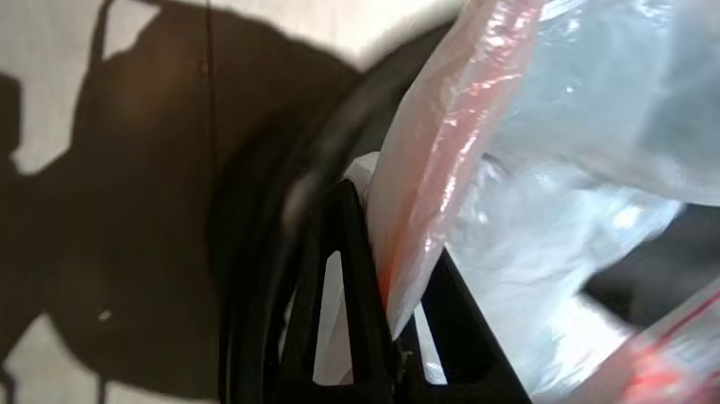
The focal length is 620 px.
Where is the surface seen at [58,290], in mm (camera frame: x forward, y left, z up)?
(413, 214, -62)

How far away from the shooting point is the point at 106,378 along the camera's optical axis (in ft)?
1.420

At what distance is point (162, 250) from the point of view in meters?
0.435

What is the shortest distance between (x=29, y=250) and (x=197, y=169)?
128 millimetres

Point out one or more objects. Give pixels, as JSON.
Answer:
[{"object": "bin", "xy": [263, 257]}]

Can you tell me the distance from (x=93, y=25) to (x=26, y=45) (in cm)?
4.4

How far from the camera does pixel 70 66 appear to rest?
0.397 meters

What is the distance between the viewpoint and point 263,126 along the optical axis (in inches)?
17.71

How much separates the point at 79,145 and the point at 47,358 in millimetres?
154

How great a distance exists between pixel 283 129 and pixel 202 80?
0.068 meters

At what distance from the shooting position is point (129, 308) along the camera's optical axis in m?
0.433

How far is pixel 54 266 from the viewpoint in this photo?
411mm

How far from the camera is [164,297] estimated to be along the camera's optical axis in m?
0.440

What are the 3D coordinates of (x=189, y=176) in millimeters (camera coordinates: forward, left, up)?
(435, 124, 18)

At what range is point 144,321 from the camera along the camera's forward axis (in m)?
0.437
